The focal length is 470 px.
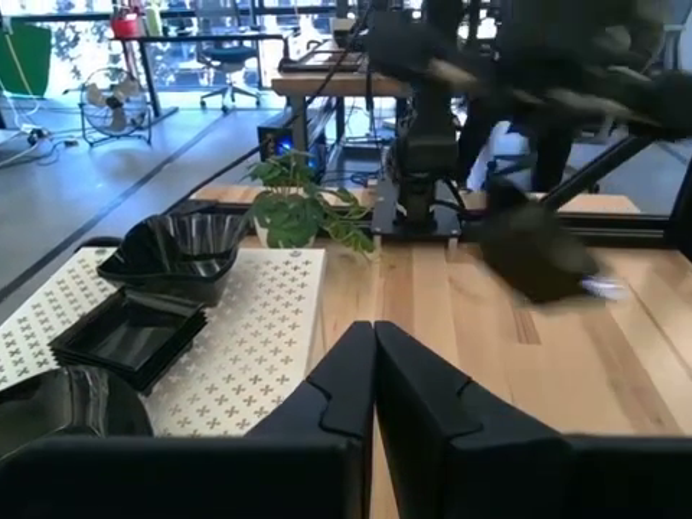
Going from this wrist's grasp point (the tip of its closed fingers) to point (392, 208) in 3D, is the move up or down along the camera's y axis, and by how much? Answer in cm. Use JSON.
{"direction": "up", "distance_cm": 9.9}

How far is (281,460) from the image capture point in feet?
0.12

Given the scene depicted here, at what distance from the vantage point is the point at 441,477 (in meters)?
0.06

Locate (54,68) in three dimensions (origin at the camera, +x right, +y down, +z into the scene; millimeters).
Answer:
(-2538, -1660, 3959)

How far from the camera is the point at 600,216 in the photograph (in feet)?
2.29

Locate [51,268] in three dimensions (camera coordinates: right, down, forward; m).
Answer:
(-1.431, 0.046, 2.207)

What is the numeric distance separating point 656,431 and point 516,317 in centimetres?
17.1

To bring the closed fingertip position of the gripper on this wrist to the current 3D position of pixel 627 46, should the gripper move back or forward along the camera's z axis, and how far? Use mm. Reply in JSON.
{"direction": "forward", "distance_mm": 94}

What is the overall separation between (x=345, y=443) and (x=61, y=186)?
12.011 ft

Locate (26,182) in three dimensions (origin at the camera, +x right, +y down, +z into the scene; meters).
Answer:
(-2.240, -0.541, 3.184)

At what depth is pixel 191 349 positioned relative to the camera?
0.29 metres

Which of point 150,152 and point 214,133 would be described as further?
point 214,133

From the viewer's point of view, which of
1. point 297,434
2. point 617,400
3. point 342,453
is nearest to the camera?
point 342,453

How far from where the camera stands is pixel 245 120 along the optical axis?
4424 mm

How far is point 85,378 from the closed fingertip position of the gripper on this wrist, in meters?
0.19

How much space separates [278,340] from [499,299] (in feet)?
1.14

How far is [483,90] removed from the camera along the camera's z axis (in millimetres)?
272

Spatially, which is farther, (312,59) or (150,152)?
(150,152)

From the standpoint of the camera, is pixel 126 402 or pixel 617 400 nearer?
pixel 126 402

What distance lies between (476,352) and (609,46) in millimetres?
333

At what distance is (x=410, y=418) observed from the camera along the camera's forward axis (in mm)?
74

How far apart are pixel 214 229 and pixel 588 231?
0.54 metres

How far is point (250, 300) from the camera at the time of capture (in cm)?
33.4

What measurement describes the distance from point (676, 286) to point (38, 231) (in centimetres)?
290.4

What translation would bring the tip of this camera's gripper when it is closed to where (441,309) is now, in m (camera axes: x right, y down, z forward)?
(0.104, 0.038, 0.436)

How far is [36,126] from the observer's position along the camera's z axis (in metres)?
3.81

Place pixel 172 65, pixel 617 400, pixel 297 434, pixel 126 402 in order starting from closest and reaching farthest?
pixel 297 434, pixel 126 402, pixel 617 400, pixel 172 65
